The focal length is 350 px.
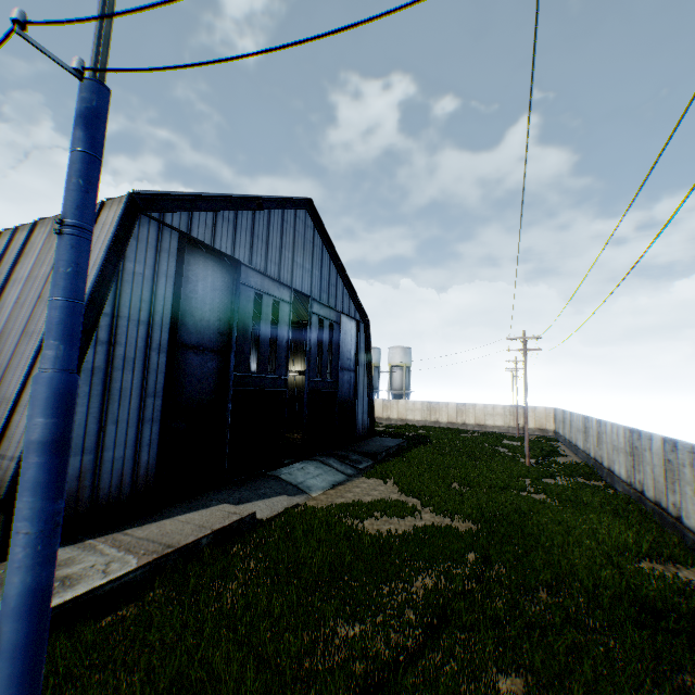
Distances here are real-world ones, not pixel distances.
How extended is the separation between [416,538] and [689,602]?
7052 mm

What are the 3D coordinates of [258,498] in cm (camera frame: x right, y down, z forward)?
(-376, 644, 1477)

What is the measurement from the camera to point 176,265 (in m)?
13.6

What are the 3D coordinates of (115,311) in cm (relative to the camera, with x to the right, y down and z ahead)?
(-775, -122, 1161)

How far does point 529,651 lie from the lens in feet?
22.0

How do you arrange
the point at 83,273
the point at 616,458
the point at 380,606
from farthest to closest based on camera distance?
1. the point at 616,458
2. the point at 380,606
3. the point at 83,273

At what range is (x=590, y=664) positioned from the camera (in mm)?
6457

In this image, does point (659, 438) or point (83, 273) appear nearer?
point (83, 273)

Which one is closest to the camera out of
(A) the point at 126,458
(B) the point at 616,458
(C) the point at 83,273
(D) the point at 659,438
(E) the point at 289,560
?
(C) the point at 83,273

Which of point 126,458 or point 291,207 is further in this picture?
point 291,207

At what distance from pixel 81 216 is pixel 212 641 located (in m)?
8.09

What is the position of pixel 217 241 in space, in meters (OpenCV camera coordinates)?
(-5.91, -4.82, 15.83)

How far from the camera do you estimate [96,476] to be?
11.0 meters

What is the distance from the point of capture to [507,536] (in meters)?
12.4

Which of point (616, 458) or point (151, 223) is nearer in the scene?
point (151, 223)

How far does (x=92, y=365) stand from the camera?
10.9m

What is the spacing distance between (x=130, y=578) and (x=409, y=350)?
54635mm

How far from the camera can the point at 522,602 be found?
8.55 meters

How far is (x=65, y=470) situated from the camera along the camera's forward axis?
2867 millimetres

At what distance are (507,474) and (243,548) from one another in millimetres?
17282

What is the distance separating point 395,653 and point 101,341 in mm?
11677

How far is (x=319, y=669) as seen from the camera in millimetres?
6414

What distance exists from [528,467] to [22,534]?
87.4 ft
